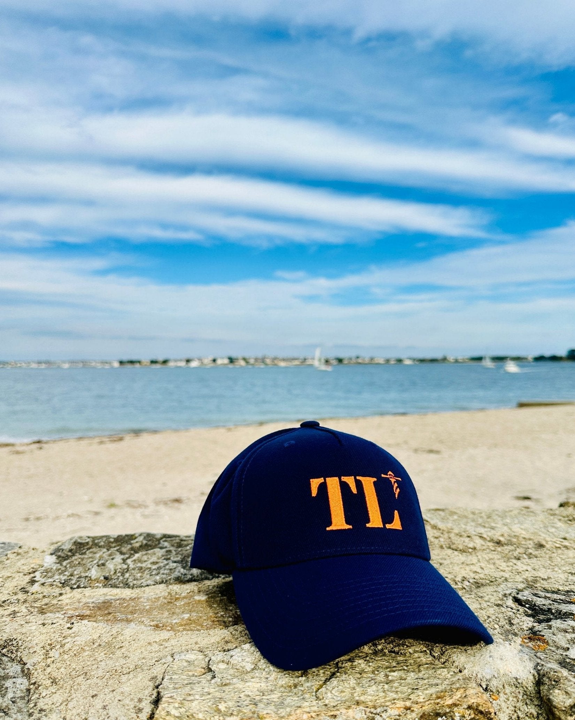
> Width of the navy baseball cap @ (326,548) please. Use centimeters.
18.3
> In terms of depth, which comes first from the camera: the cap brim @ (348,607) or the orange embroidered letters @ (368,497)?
cap brim
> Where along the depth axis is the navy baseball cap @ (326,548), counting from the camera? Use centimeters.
55.7
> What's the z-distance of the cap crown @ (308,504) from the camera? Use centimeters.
57.8
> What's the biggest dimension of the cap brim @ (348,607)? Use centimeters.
16.2
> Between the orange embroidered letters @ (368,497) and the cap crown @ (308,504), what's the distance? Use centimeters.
5.3
